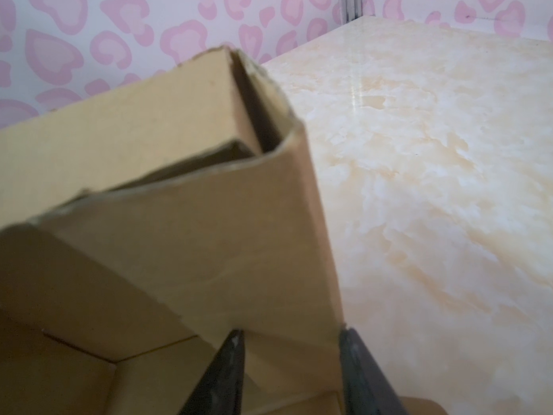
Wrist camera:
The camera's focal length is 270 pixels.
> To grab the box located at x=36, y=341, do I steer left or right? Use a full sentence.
Measured against the claw, the box located at x=36, y=341 lies left.
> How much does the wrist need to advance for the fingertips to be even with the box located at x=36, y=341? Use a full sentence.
To be level with the box located at x=36, y=341, the gripper must still advance 2.7 cm.
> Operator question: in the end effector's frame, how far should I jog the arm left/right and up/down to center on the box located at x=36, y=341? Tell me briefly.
Shift 13.1 cm to the left and 3.7 cm down.
